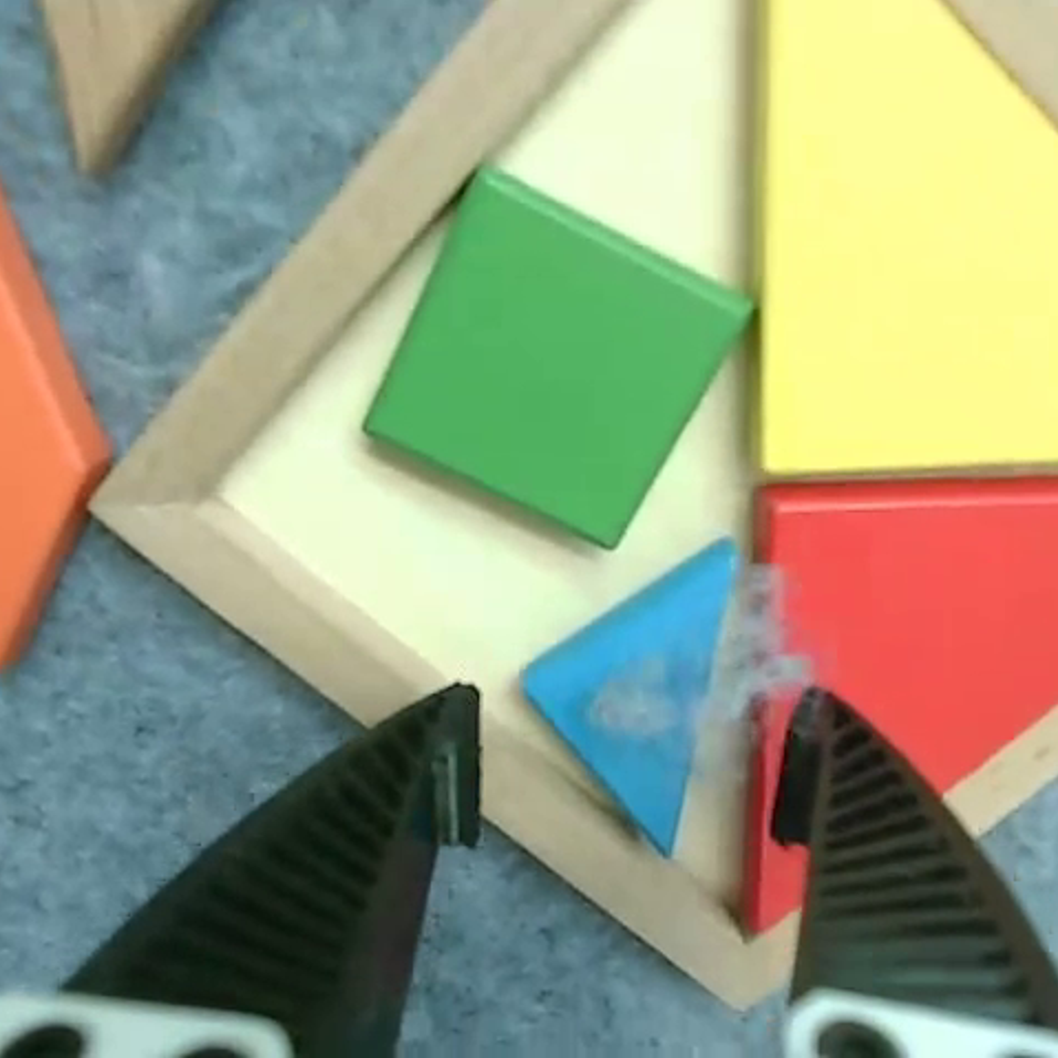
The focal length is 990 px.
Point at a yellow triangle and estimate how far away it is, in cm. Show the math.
Position in the image: (972, 308)
Edges: (990, 56), (990, 464)
Span in the image = 464 − 56 = 408 px
True span ≈ 4.6 cm
Distance = focal length × true span / span in the image = 990 × 4.6 / 408 = 11.2 cm
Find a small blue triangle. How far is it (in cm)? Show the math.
Position in the image: (619, 688)
Edges: (538, 660), (704, 698)
Span in the image = √((704 − 538)² + (698 − 660)²) = 170 px
True span ≈ 2.3 cm
Distance = focal length × true span / span in the image = 990 × 2.3 / 170 = 13.4 cm
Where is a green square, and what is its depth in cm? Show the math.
Position in the image: (559, 352)
Edges: (422, 297), (680, 427)
Span in the image = √((680 − 422)² + (427 − 297)²) = 289 px
True span ≈ 3.4 cm
Distance = focal length × true span / span in the image = 990 × 3.4 / 289 = 11.6 cm
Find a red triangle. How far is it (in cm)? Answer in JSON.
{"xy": [953, 606], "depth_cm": 12.8}
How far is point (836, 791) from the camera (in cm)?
10.2
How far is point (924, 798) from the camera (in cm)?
9.9
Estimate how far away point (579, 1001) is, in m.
0.162
